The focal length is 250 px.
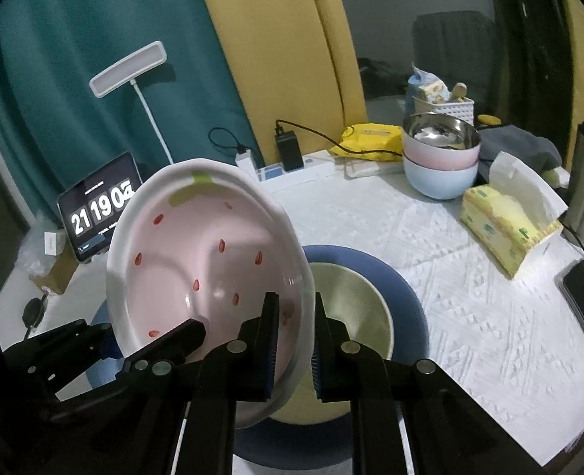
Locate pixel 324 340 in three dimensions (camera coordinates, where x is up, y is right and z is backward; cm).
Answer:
(-3.7, 1.2, -8.3)

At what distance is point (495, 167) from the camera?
0.21 meters

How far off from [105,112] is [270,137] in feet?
1.31

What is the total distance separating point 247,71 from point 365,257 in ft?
1.24

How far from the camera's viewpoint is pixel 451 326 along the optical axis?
0.19 metres

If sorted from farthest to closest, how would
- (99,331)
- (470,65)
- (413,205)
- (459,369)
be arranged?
(470,65) → (413,205) → (459,369) → (99,331)

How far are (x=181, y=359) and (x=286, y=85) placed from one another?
17.14 inches

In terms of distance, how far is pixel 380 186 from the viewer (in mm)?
383

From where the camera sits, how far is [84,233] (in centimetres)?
42.6

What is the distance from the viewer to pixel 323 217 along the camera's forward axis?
0.36 meters

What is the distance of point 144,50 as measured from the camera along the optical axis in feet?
0.88

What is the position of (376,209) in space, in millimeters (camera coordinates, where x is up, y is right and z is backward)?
(41, 123, -345)

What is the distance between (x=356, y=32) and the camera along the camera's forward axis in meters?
0.50

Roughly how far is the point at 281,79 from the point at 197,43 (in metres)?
0.18

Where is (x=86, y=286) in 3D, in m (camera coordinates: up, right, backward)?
(-0.106, -0.435, -0.382)

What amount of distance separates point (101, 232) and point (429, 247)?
0.62 meters

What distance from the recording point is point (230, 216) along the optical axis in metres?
0.13

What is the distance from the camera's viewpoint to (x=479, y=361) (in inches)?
5.99

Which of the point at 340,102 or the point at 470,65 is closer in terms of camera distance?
the point at 340,102

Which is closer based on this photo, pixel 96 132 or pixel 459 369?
pixel 459 369

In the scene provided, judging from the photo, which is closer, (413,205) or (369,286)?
(369,286)

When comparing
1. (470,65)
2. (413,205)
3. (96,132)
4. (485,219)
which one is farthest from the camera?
(470,65)

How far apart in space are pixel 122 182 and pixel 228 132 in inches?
10.26
